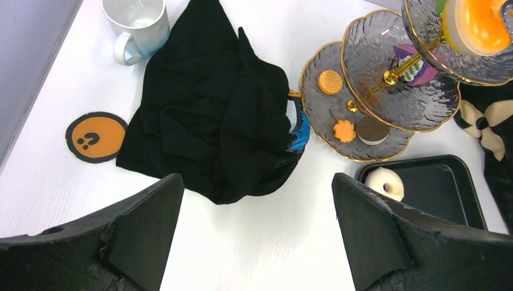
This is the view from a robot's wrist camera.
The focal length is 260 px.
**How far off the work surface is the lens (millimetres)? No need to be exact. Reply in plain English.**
The camera is 430 millimetres above the work surface.

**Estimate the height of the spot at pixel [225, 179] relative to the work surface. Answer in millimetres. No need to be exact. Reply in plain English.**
Relative to the work surface, the height of the spot at pixel [225, 179] is 56 millimetres.

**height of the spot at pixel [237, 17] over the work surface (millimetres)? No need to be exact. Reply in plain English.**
The spot at pixel [237, 17] is 0 millimetres above the work surface.

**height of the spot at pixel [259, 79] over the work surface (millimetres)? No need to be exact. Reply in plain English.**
The spot at pixel [259, 79] is 77 millimetres above the work surface.

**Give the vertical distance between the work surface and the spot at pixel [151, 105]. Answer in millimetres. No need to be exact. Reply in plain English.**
Measured up from the work surface, the spot at pixel [151, 105] is at 29 millimetres.

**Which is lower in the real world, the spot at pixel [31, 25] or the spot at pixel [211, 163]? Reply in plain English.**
The one that's lower is the spot at pixel [31, 25].

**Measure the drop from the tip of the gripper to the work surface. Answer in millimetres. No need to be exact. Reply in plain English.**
The tool tip's height over the work surface is 283 millimetres.

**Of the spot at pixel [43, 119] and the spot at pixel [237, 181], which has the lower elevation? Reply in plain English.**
The one that's lower is the spot at pixel [43, 119].

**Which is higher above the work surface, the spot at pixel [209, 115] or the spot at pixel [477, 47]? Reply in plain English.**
The one that's higher is the spot at pixel [477, 47].

